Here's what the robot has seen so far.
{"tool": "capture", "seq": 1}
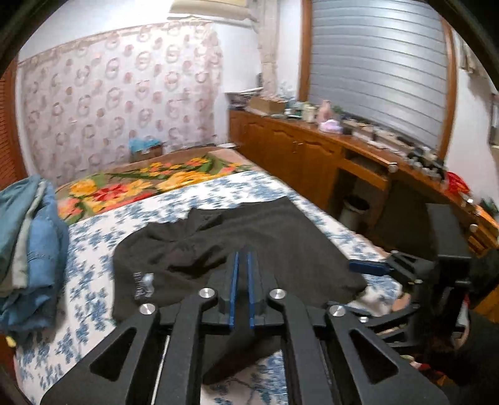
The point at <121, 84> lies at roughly 1.239 metres from the camera.
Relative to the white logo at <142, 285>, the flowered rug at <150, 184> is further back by 0.752 metres.
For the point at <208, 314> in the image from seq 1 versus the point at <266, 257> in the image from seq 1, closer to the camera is the point at <208, 314> in the image from seq 1.
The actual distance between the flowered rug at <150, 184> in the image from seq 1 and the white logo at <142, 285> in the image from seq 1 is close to 0.876 metres.
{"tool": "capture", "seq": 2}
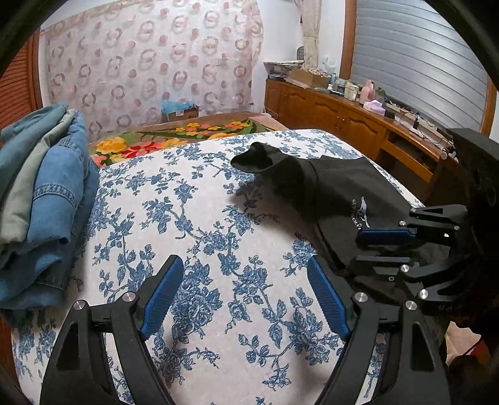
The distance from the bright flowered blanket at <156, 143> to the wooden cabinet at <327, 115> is 1.181 metres.
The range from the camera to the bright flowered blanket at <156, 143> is 0.919 metres.
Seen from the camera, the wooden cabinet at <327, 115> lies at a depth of 1.208 metres.
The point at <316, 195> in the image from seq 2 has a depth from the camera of 0.188 metres.
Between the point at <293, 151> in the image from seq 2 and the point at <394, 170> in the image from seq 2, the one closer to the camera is the point at <293, 151> in the image from seq 2.
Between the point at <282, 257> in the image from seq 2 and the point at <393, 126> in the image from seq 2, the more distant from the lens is the point at <393, 126> in the image from seq 2.
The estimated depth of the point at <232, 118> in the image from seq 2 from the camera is 1.237 metres.
